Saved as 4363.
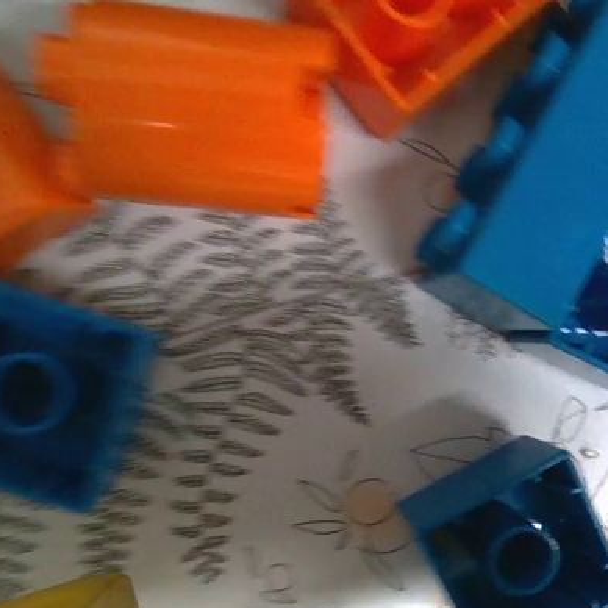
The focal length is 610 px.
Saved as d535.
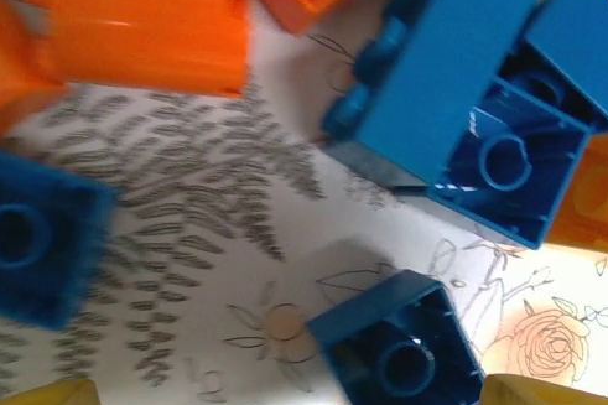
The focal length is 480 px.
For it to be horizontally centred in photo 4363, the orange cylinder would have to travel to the right.
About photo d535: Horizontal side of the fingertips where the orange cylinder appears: left
